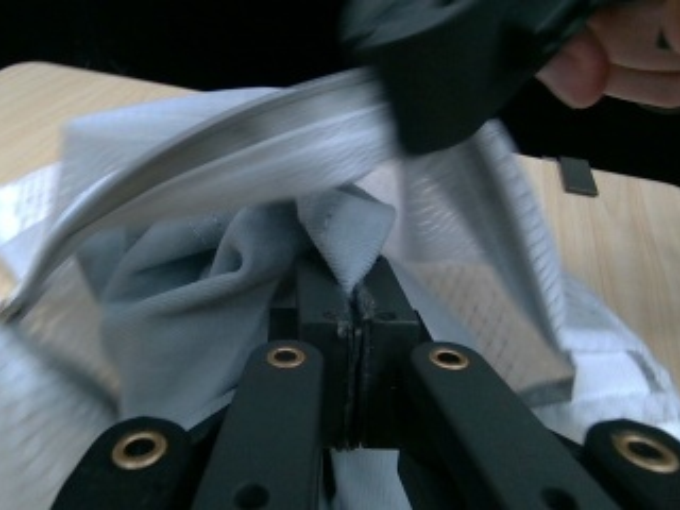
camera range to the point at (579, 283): 26.8 cm
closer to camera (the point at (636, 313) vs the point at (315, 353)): The point at (315, 353)
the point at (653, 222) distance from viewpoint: 31.7 cm
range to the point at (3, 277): 22.9 cm
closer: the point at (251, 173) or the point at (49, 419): The point at (251, 173)
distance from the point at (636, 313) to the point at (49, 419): 28.0 cm
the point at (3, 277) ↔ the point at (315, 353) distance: 23.7 cm
